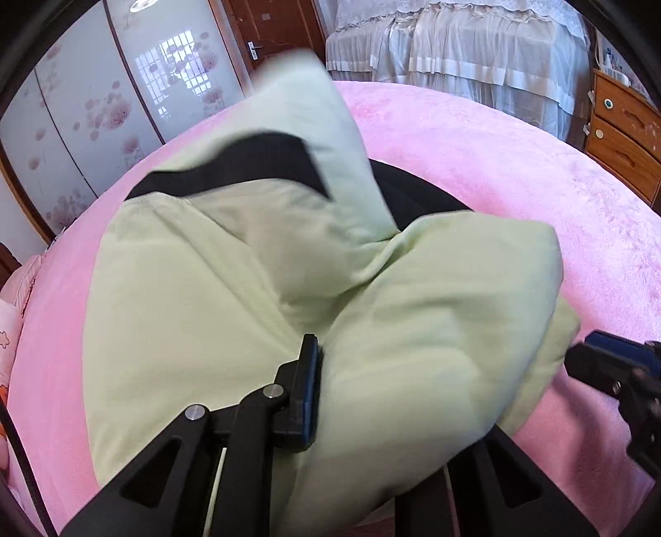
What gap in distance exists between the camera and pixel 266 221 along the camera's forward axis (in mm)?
121

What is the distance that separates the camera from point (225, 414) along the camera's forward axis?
0.070 m

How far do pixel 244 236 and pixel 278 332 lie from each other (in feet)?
0.185

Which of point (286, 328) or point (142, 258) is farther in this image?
point (142, 258)

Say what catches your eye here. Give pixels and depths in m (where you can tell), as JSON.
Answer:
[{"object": "pink bed", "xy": [495, 165], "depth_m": 0.201}, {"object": "wooden drawer chest", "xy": [624, 136]}, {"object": "brown door", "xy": [284, 29]}]

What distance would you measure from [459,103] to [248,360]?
0.509 metres

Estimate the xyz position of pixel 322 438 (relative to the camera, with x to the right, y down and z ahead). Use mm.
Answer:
(-2, 46, 63)

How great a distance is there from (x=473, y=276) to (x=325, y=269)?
0.060m

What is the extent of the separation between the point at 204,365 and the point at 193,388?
13 mm

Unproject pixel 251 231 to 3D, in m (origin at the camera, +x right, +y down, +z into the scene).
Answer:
(-0.041, -0.025, 0.128)

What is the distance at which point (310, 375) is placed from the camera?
8.3 cm

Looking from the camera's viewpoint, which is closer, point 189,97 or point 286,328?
point 286,328

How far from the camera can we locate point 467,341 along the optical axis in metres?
0.072

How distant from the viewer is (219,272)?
5.31 inches

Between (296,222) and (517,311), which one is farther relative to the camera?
(296,222)

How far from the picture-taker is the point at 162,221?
0.518 feet

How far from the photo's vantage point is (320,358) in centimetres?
9.8

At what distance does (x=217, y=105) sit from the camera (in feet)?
4.739
